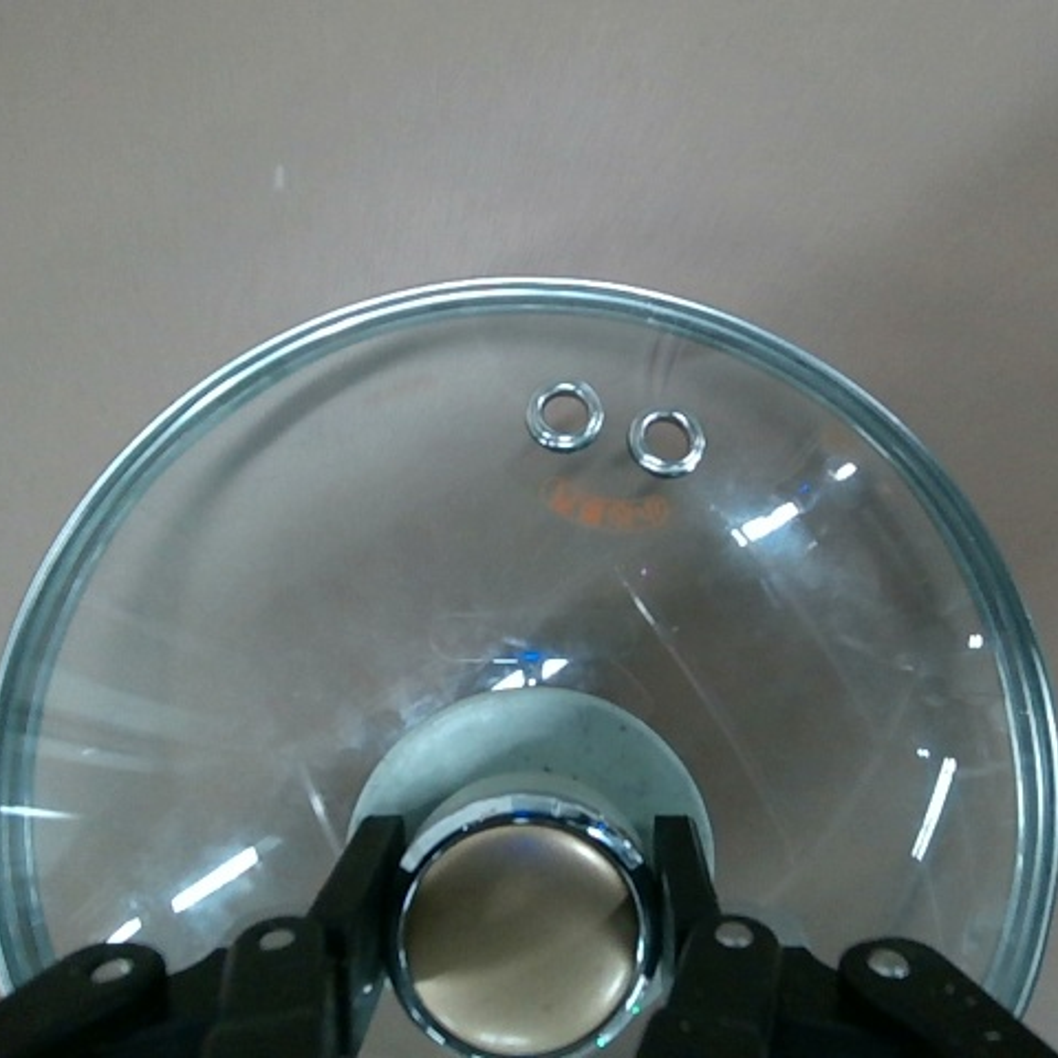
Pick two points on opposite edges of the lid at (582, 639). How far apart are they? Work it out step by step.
Physical size ≈ 22.6 cm
Opposite edges: (15, 627), (1036, 650)
Apparent size = √((1036 - 15)² + (650 - 627)²) = 1021 px
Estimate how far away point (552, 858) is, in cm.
14.1
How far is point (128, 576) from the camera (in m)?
0.206
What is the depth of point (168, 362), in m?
0.219
